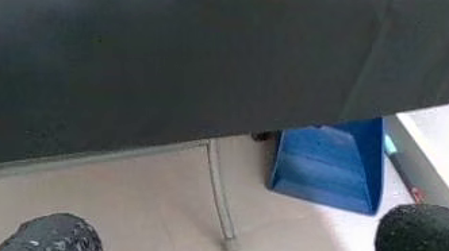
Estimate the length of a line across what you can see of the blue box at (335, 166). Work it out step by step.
Actual size ~ 22.6 cm
Edges: (273, 166), (383, 166)
Size in pixels = 383 - 273 = 110 px
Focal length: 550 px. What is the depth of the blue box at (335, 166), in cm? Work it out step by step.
Distance from the camera = focal length * actual size / size in pixels = 550 * 22.6 / 110 = 113.0 cm
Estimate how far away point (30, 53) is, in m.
0.248
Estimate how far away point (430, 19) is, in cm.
33.8
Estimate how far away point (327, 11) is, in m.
0.301
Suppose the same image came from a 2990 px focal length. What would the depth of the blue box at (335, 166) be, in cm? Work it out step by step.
Distance from the camera = focal length * actual size / size in pixels = 2990 * 22.6 / 110 = 614.3 cm
